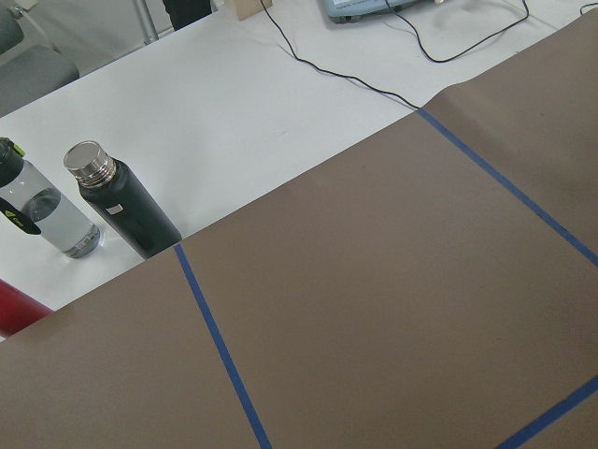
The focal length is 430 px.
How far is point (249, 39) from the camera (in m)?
1.008
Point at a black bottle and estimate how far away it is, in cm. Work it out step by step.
Position in the image: (108, 186)
Endpoints: (101, 214), (139, 182)
Size in pixels = sqrt((139 - 101)^2 + (214 - 182)^2) = 50 px
Actual size: about 6.6 cm
Depth = focal length * actual size / size in pixels = 430 * 6.6 / 50 = 56.8 cm
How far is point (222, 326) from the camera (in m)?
0.514
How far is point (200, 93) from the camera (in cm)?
93.2
